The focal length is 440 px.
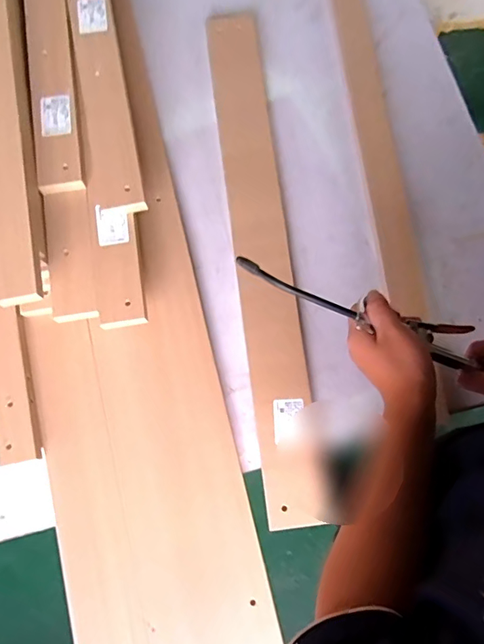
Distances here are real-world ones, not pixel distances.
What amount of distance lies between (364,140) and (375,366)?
16.24 inches

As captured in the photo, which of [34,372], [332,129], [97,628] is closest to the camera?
[97,628]

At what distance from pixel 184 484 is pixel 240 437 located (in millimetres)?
97

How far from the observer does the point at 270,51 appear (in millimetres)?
748

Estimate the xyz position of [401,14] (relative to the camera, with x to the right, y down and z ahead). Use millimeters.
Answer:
(256, -487, 750)

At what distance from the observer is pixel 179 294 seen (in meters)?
0.618

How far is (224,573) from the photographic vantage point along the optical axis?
0.529 metres

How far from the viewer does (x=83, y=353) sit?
1.972 feet

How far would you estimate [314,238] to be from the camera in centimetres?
66.7

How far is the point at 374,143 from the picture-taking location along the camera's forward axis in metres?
0.680

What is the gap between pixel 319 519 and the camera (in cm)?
53.4

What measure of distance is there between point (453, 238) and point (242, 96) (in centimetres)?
38.3

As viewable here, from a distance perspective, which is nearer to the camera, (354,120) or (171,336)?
(171,336)

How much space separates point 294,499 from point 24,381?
15.36 inches

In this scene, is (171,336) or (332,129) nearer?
(171,336)

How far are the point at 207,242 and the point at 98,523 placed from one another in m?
0.410

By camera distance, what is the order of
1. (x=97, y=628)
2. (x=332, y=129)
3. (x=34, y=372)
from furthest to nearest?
(x=332, y=129), (x=34, y=372), (x=97, y=628)

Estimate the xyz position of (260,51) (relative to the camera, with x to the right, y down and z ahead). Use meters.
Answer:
(0.031, -0.425, 0.747)

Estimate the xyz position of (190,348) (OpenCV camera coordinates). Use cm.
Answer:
(-7.0, 3.8, 61.0)

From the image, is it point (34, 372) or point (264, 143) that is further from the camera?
point (264, 143)

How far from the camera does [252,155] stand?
2.278 feet

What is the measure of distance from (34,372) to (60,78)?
0.406 meters

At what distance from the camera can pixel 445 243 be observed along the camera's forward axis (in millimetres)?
638
